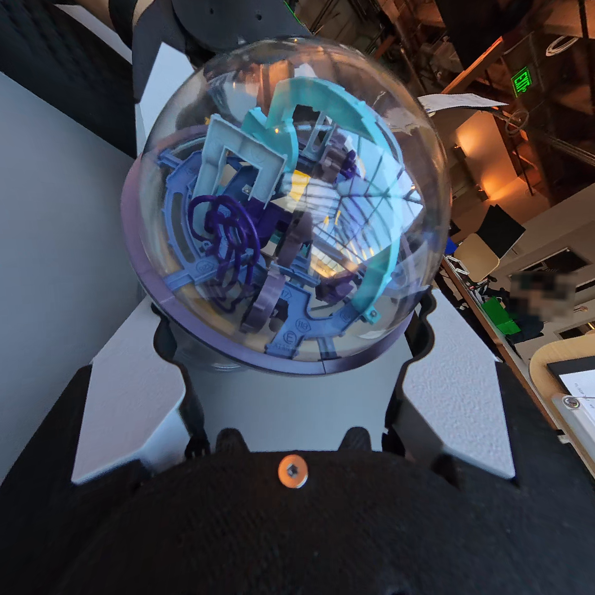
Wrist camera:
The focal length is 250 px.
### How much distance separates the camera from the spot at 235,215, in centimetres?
9.1 centimetres

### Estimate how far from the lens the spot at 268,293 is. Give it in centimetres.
9.5 centimetres

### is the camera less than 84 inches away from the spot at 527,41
No

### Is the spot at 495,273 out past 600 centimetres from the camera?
No

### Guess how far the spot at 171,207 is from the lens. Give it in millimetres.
97 millimetres

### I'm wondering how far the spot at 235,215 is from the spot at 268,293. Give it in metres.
0.031 metres

